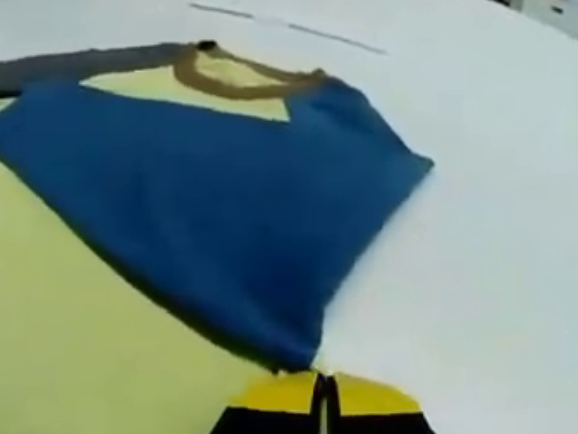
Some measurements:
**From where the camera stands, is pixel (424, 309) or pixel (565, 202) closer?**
Pixel (424, 309).

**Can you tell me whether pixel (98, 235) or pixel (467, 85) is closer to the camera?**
Pixel (98, 235).

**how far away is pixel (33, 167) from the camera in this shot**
About 186 mm.

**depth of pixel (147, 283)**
About 144 mm.

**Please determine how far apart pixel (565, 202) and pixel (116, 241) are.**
About 260 mm.

